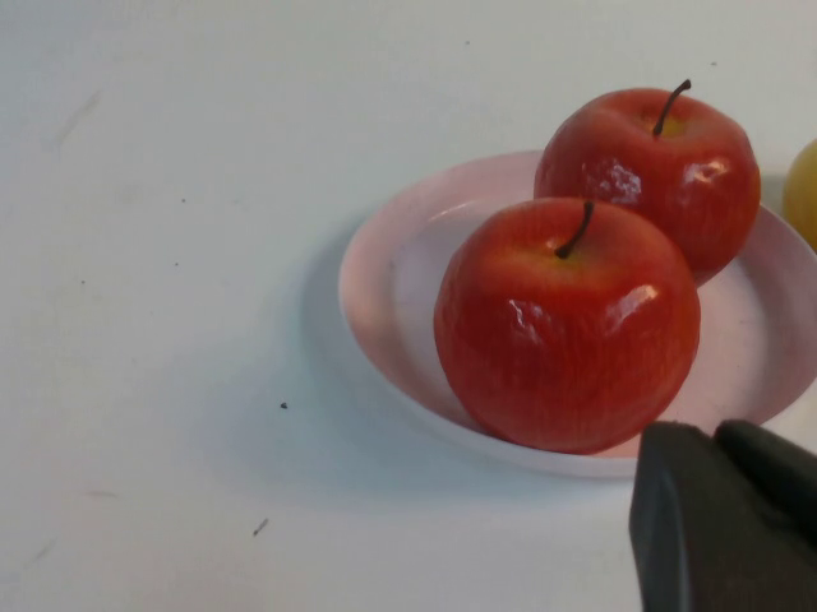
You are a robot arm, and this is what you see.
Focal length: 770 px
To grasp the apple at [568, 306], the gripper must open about 3.1in.
